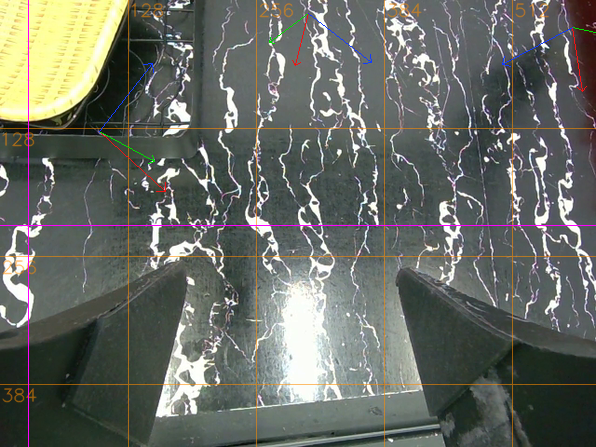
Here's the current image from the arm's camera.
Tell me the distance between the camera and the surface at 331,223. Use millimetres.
387

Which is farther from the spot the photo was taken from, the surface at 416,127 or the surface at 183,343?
surface at 416,127

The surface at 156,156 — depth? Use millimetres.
342

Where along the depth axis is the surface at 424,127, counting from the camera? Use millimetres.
432

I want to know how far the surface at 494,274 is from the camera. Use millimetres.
416

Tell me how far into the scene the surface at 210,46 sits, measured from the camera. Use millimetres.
397

